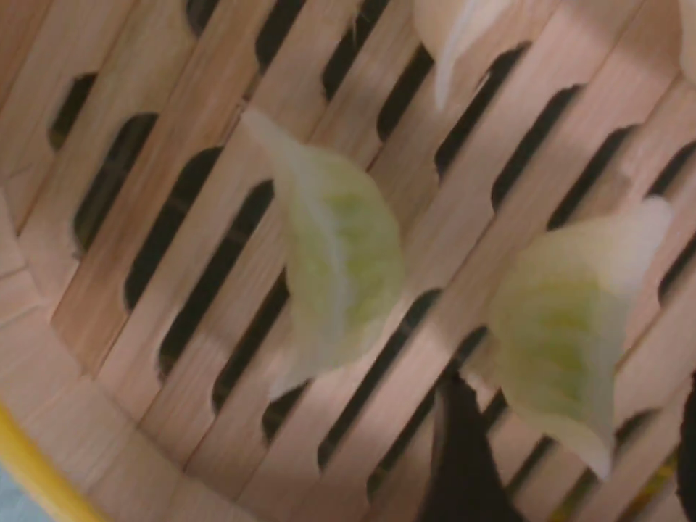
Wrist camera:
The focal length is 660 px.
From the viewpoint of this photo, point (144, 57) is 129 millimetres away.
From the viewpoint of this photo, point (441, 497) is 85 millimetres away.
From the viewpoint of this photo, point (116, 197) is 136 millimetres away.
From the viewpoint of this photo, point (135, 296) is 141 millimetres away.
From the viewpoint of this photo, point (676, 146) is 137 millimetres away.
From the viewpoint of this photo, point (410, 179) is 134 millimetres away.
